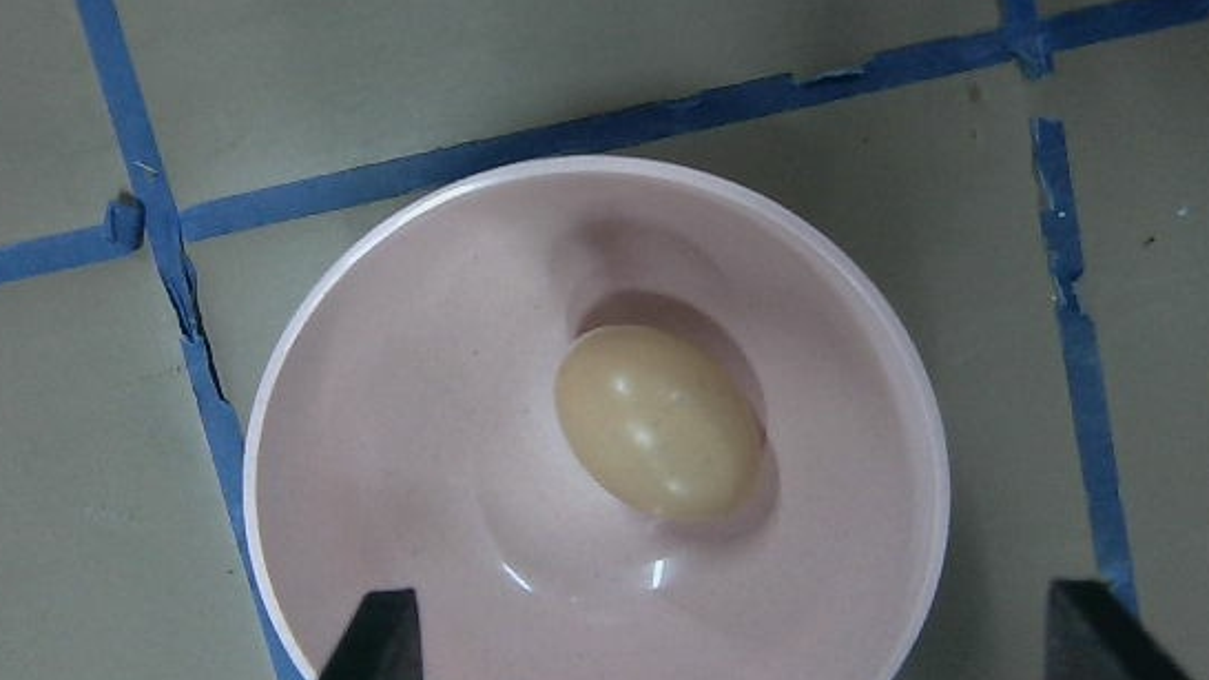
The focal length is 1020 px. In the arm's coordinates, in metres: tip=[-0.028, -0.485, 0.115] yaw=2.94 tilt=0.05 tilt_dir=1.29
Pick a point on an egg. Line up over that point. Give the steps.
Egg: pixel (663, 428)
Going straight down, the gripper lands at: (699, 429)
Gap right in the image ≈ -0.009 m
Gap up in the image ≈ 0.000 m
Image right, in the arm's axes = (cos(yaw), sin(yaw)) = (cos(2.94), sin(2.94)) = (-0.980, 0.200)
Image up, in the arm's axes = (-sin(yaw), cos(yaw)) = (-0.200, -0.980)
Move = gap right × image right + gap up × image up = -0.009 × (-0.980, 0.200) + 0.000 × (-0.200, -0.980) = (0.009, -0.002) m
New position = tip + move = (-0.028, -0.485) + (0.009, -0.002) = (-0.019, -0.487) m
Length of the move = √(0.009² + (-0.002)²) = 0.009 m
Already lined up (within 0.02 m)? 0.009 < 0.02, so yes
